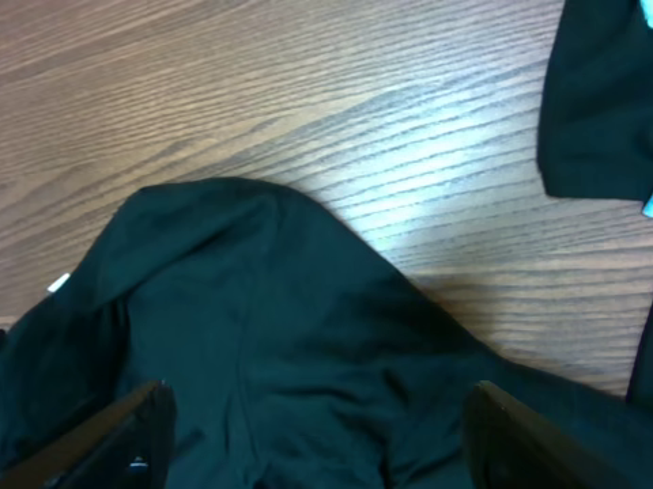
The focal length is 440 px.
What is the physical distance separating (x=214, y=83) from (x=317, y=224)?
131 mm

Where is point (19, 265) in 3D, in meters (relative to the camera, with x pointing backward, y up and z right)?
(-0.382, -0.019, -0.272)

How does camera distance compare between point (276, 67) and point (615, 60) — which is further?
point (276, 67)

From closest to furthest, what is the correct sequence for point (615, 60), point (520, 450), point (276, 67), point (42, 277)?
point (520, 450) < point (615, 60) < point (276, 67) < point (42, 277)

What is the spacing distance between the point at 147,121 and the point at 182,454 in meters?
0.265

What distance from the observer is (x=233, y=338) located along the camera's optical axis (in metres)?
0.331

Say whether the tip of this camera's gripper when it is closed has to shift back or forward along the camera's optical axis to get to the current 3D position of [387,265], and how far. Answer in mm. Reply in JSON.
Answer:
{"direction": "forward", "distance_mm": 206}

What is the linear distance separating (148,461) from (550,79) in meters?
0.285

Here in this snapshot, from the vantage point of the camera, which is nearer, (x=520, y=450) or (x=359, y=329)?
(x=520, y=450)

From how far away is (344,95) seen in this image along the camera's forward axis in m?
0.300

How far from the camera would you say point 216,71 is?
0.321 meters

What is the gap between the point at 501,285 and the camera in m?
0.286

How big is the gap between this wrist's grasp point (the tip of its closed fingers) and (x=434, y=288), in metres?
0.215

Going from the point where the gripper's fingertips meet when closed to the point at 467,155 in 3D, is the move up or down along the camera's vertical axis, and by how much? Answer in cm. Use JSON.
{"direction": "up", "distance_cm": 9.1}

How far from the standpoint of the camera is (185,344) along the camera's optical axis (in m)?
0.342

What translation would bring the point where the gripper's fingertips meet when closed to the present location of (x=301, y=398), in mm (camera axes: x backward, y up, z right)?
(-221, -76, -16)

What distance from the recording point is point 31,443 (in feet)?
1.109

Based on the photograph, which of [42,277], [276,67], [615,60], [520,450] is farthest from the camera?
[42,277]

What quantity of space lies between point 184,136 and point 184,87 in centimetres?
3.6

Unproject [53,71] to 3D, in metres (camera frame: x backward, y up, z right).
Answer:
(-0.356, 0.143, -0.226)

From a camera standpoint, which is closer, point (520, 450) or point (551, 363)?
point (520, 450)

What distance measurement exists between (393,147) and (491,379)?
164 mm

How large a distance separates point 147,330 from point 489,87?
30.5cm

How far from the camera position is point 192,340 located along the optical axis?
341 mm

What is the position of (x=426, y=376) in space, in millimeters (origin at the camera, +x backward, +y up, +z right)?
(-294, -88, 66)

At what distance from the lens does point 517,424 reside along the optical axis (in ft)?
0.235

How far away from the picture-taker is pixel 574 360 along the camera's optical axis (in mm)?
279
